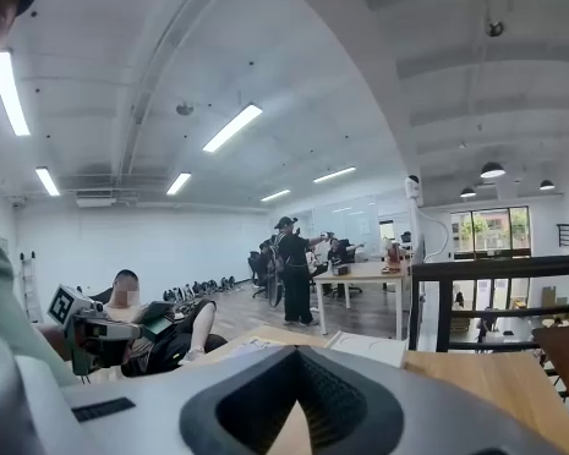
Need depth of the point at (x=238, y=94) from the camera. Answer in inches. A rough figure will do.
109 inches.
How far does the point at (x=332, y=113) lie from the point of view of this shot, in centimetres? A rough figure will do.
345 centimetres.
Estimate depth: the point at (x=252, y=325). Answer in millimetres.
2665 millimetres.
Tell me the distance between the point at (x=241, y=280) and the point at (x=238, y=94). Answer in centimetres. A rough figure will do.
525 centimetres.
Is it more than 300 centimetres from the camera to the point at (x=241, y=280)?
Yes.
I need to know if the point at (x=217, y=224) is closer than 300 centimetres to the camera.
No.
